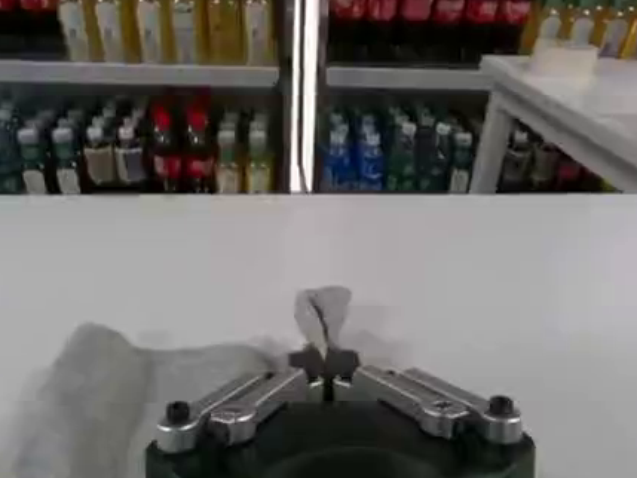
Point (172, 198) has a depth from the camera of 14.1 in.
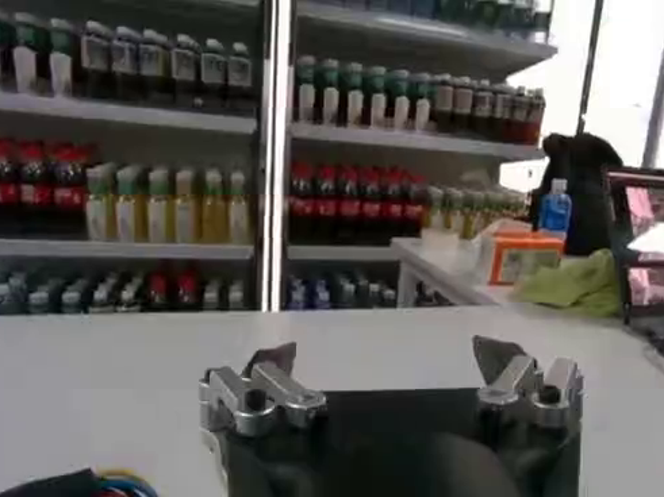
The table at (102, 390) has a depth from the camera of 15.5 in.
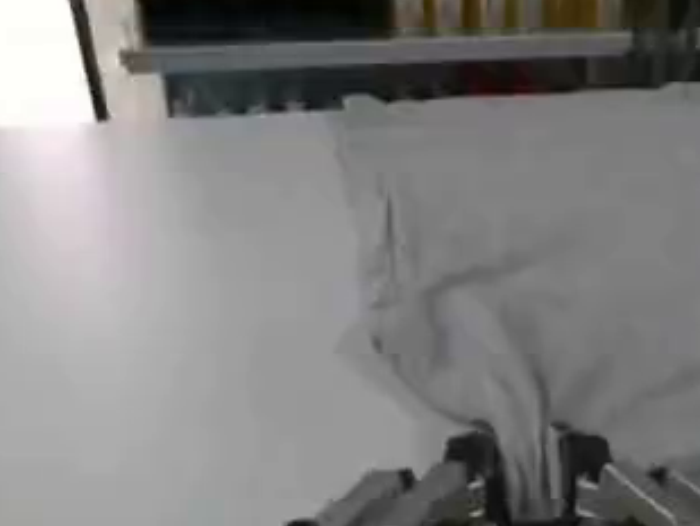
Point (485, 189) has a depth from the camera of 16.7 in.
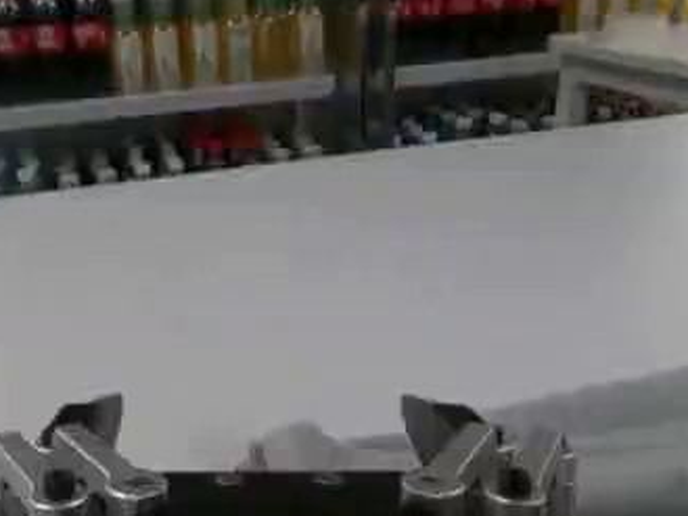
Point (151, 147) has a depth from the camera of 57.8 in.
